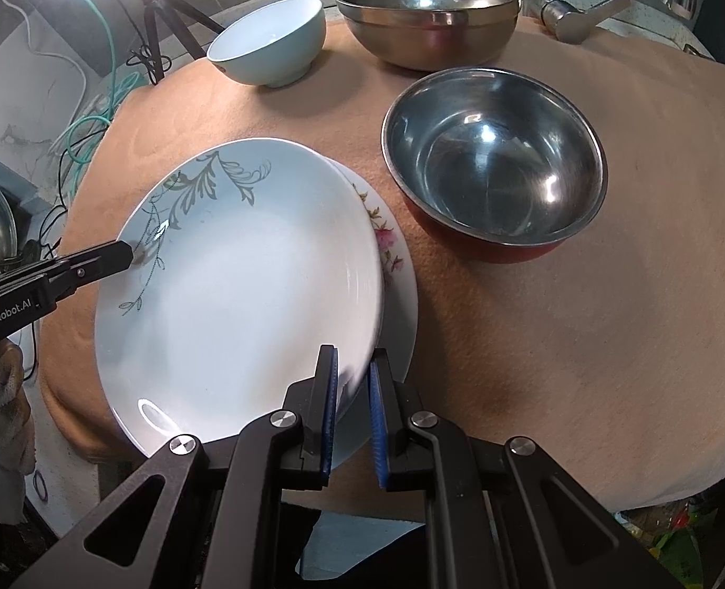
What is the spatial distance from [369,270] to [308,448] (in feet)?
0.235

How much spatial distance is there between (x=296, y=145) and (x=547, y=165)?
136mm

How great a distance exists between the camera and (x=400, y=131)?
0.477 feet

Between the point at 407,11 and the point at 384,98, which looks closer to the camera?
the point at 407,11

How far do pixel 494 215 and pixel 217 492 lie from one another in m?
0.172

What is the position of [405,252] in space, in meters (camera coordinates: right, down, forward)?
(0.020, -0.020, 0.153)

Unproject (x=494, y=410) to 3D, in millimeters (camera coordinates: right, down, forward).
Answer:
(67, 59, 148)

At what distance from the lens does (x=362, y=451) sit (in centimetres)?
15.6

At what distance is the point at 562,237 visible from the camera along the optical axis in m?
0.109

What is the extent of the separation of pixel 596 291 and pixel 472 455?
5.58 inches

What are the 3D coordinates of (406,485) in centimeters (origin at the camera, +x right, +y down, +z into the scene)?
(1.1, 4.6, 6.8)

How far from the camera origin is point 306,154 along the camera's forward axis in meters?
0.146

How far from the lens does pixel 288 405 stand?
89mm

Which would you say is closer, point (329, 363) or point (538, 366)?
point (329, 363)

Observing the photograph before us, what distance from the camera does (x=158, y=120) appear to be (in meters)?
0.284

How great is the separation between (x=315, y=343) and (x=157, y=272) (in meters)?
0.122

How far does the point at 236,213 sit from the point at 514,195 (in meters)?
0.161

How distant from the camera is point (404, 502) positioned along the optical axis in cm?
14.5

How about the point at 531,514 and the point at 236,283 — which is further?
the point at 236,283

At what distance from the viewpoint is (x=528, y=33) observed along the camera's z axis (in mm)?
207

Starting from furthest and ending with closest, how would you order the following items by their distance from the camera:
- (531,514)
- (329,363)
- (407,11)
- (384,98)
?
(384,98)
(407,11)
(329,363)
(531,514)

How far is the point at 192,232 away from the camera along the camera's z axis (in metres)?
0.183

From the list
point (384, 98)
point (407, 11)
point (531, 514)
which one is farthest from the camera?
point (384, 98)
